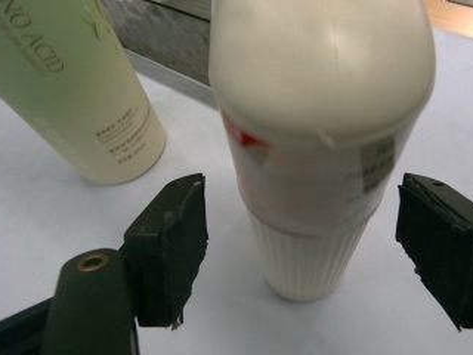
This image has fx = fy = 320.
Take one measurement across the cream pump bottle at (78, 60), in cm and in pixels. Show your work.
True size: about 7.5 cm
Edge pixels: (24, 118), (110, 28)
Apparent size = sqrt((110 - 24)^2 + (118 - 28)^2) = 124 px
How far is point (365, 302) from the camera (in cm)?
20.4
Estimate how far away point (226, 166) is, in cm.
26.5
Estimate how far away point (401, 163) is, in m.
0.26
